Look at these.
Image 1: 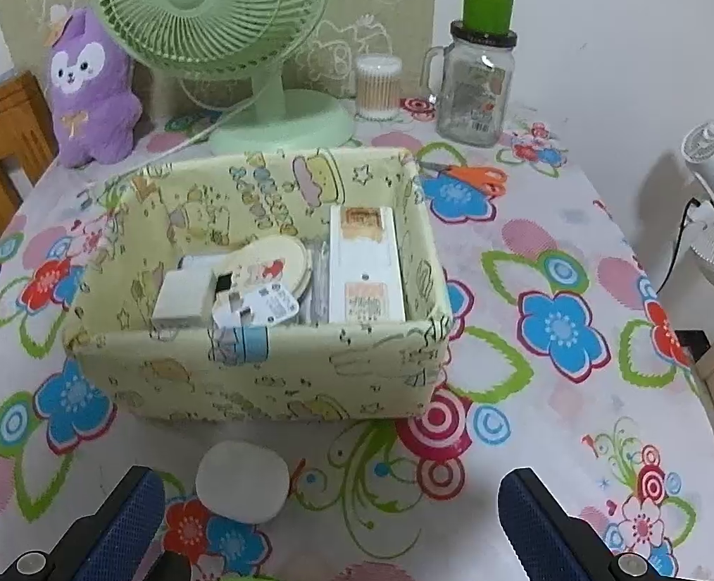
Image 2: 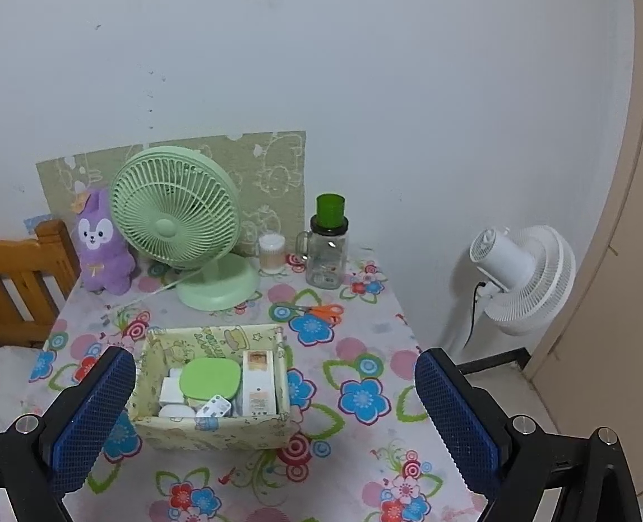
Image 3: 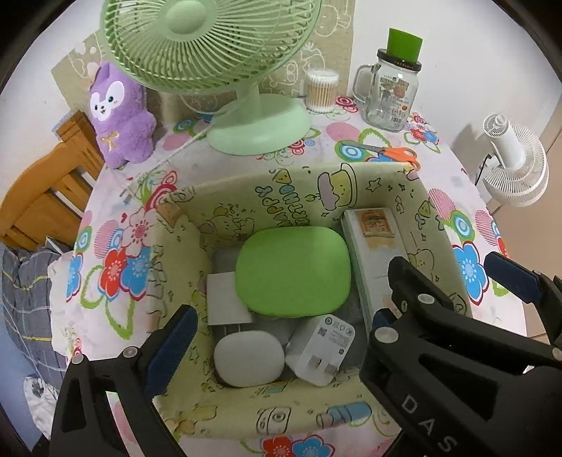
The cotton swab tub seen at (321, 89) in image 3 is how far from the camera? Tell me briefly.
28.8 cm, roughly.
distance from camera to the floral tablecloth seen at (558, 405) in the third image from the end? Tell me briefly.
Roughly 26.4 cm from the viewpoint.
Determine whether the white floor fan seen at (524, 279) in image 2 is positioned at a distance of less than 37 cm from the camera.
no
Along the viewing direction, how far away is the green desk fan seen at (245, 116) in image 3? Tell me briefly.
Estimated at 28.3 cm.
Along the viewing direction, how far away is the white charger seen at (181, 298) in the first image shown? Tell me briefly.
Approximately 28.4 cm.
